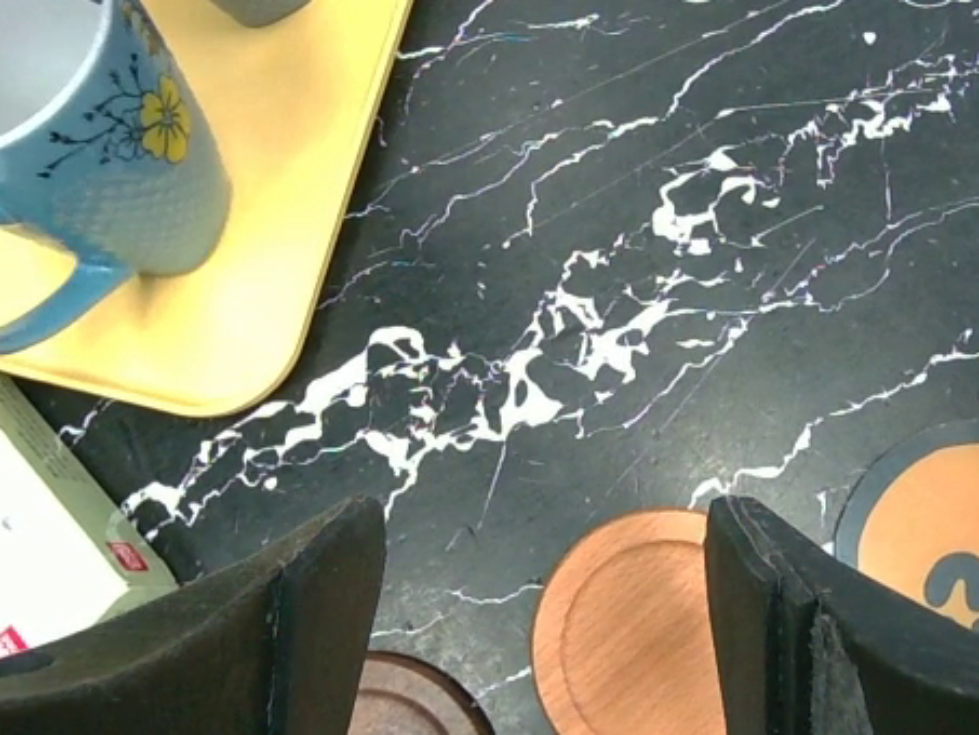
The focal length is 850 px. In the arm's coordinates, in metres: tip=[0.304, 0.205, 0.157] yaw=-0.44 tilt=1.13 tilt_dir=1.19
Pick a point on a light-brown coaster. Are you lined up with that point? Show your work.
Light-brown coaster: at (623, 638)
Going straight down, the gripper lands at: (599, 566)
Offset right in the image ~ 0.008 m
Offset up in the image ~ -0.023 m
Image right, in the arm's axes = (cos(yaw), sin(yaw)) = (cos(-0.44), sin(-0.44)) = (0.905, -0.426)
Image up, in the arm's axes = (-sin(yaw), cos(yaw)) = (0.426, 0.905)
Move = offset right * image right + offset up * image up = 0.008 * (0.905, -0.426) + (-0.023) * (0.426, 0.905) = (-0.003, -0.024) m
Goal = tip + move = (0.304, 0.205) + (-0.003, -0.024) = (0.301, 0.181) m
Distance to move = sqrt((-0.003)**2 + (-0.024)**2) = 0.024 m
Lined up (within 0.02 m)? 0.024 >= 0.02, so no
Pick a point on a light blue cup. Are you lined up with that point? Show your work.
Light blue cup: at (85, 156)
Going straight down, the gripper lands at: (599, 566)
Offset right in the image ~ -0.133 m
Offset up in the image ~ 0.104 m
Image right, in the arm's axes = (cos(yaw), sin(yaw)) = (cos(-0.44), sin(-0.44)) = (0.905, -0.426)
Image up, in the arm's axes = (-sin(yaw), cos(yaw)) = (0.426, 0.905)
Move = offset right * image right + offset up * image up = -0.133 * (0.905, -0.426) + 0.104 * (0.426, 0.905) = (-0.076, 0.151) m
Goal = tip + move = (0.304, 0.205) + (-0.076, 0.151) = (0.228, 0.356) m
Distance to move = sqrt((-0.076)**2 + 0.151**2) = 0.169 m
Lined up (within 0.02 m)? 0.169 >= 0.02, so no
